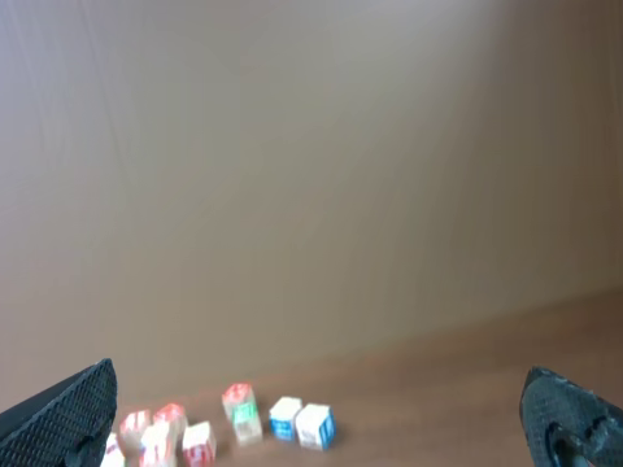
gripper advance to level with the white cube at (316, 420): 26 cm
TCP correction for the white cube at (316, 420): Left by 1 cm, down by 31 cm
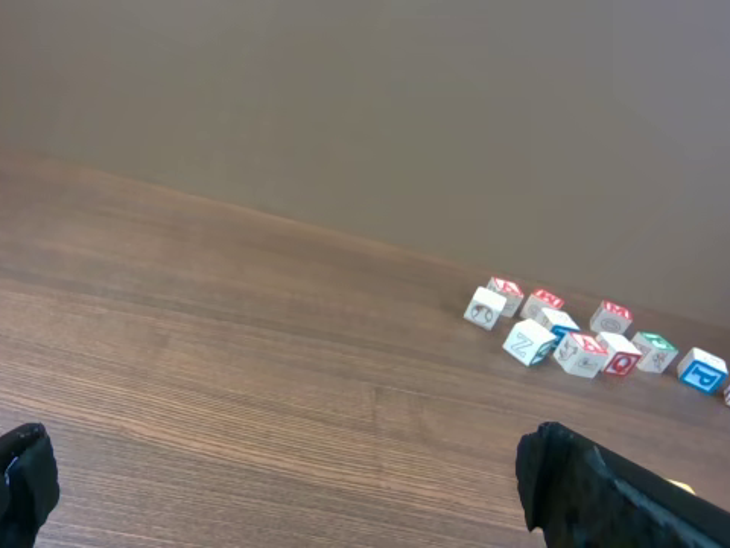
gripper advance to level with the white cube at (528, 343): 32 cm
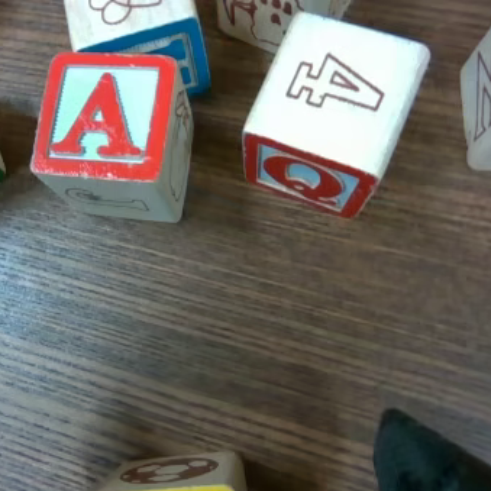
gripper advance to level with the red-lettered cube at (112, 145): 3 cm
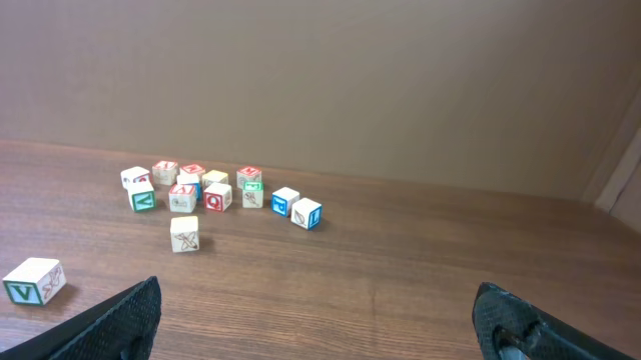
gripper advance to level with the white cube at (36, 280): 15 cm
